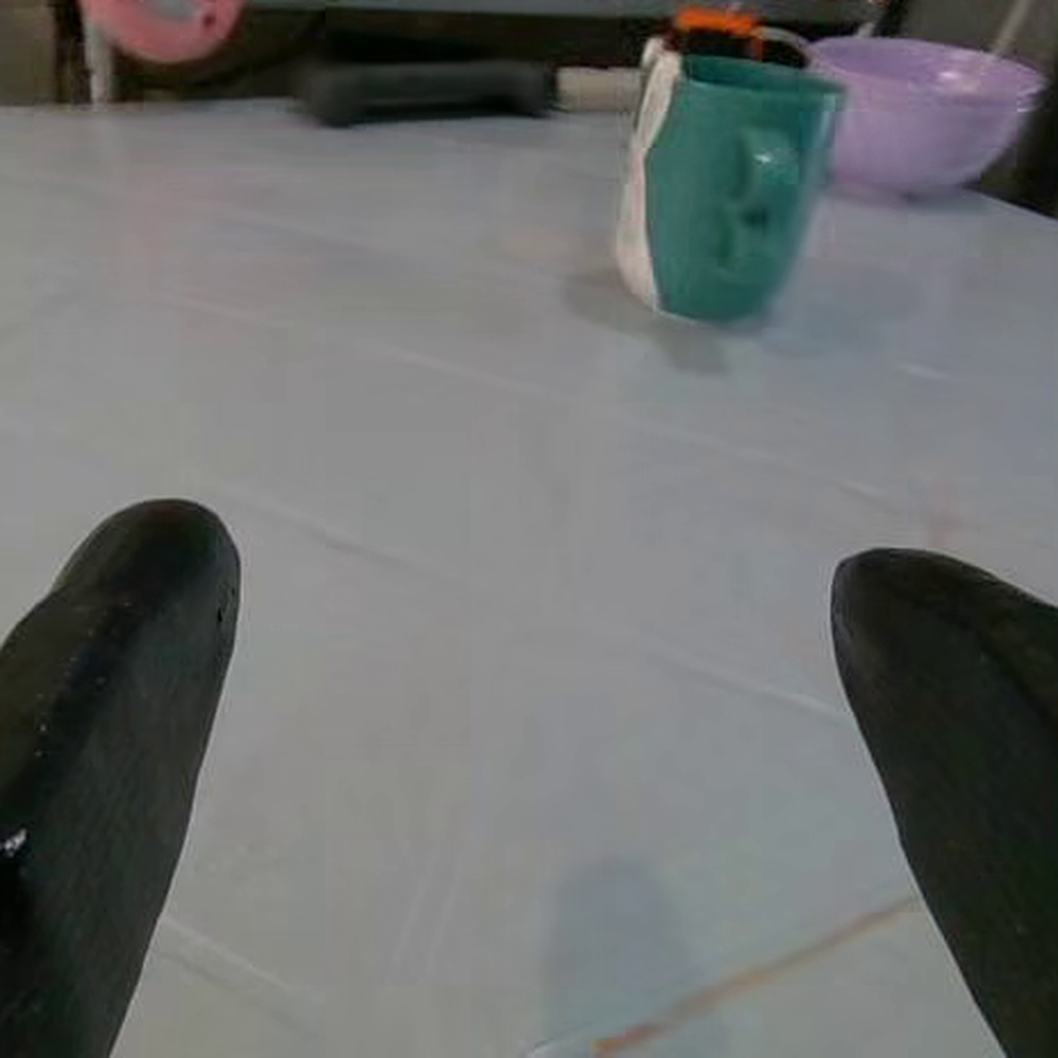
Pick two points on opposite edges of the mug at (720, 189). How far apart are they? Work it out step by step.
Actual span ≈ 7.4 cm
Edge pixels: (628, 173), (812, 206)
Span in pixels = √((812 - 628)² + (206 - 173)²) = 187 px
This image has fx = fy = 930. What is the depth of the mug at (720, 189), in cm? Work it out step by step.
Depth = focal length × actual span / span in pixels = 930 × 7.4 / 187 = 36.8 cm
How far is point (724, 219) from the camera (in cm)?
34.9
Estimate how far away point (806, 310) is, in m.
0.416
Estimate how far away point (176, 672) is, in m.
0.080
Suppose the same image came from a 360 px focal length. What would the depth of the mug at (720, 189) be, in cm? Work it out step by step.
Depth = focal length × actual span / span in pixels = 360 × 7.4 / 187 = 14.2 cm
